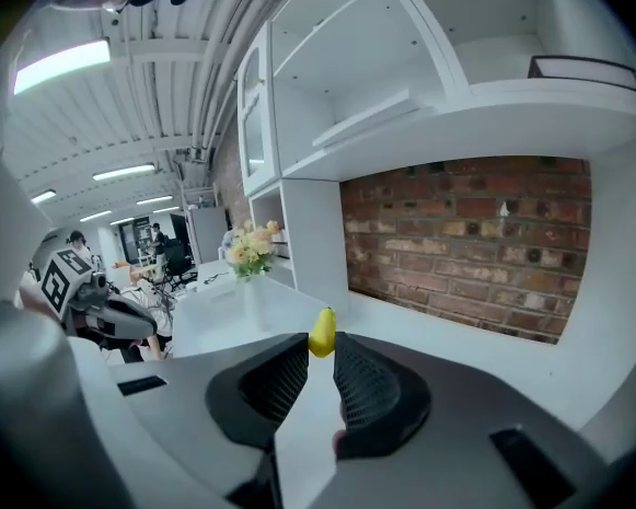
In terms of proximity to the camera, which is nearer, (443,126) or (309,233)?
(443,126)

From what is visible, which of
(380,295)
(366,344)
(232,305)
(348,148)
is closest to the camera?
(366,344)

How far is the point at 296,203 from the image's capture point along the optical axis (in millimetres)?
454

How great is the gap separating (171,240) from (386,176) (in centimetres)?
437.7

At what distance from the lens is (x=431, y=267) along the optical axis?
0.454m

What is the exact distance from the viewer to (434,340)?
0.406m

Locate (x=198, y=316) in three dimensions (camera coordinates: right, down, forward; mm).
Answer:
(-334, 175, 393)

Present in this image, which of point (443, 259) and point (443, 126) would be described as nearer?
point (443, 126)

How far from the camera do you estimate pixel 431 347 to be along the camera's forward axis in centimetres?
39.2

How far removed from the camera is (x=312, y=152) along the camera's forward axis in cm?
46.8

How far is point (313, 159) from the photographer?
310mm

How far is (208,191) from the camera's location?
2.659m

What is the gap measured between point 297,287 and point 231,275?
112.7 cm

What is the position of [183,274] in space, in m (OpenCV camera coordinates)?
(-3.079, 0.456, 3.194)

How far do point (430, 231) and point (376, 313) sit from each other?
337mm

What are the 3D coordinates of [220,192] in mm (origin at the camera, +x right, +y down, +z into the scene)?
(-1745, -1112, 2624)

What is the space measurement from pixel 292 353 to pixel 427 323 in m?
0.497

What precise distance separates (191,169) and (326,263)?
401.0 cm

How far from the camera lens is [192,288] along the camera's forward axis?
2029 mm

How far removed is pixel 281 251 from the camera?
0.594m

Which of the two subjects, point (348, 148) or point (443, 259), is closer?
point (348, 148)

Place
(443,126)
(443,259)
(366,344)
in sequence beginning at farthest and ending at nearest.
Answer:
1. (443,259)
2. (443,126)
3. (366,344)

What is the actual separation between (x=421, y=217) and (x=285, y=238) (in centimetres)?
44.3
